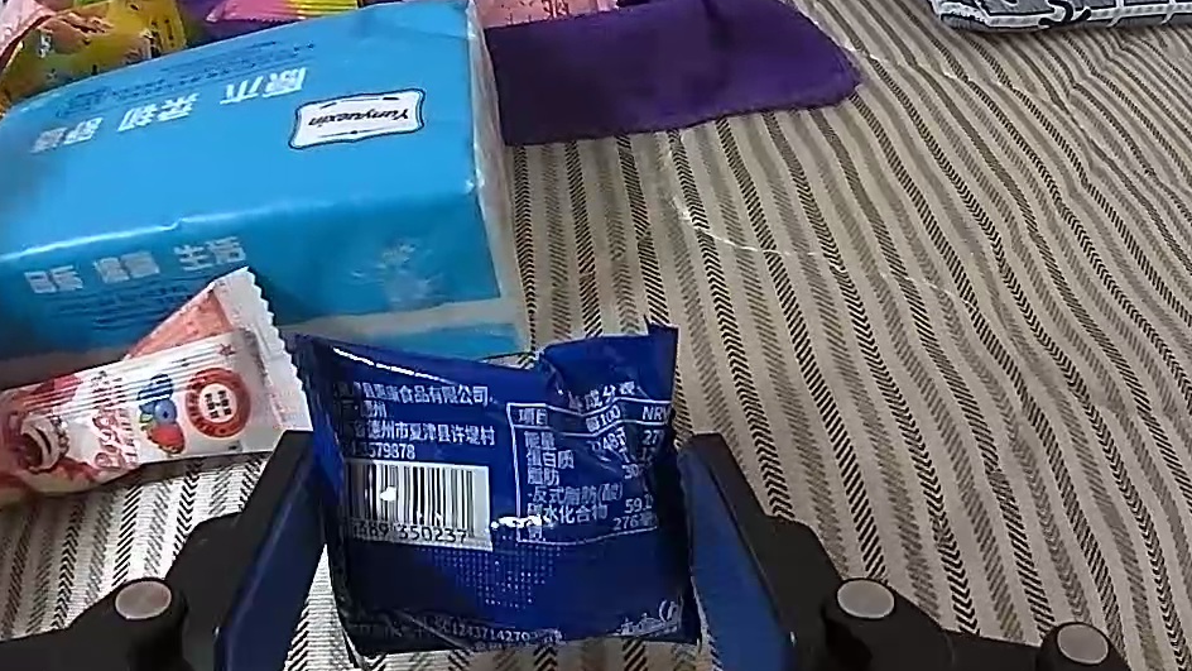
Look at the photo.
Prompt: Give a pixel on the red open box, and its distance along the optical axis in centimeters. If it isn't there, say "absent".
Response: absent

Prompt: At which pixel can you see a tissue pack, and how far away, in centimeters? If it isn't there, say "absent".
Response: (x=238, y=196), 14.7 centimetres

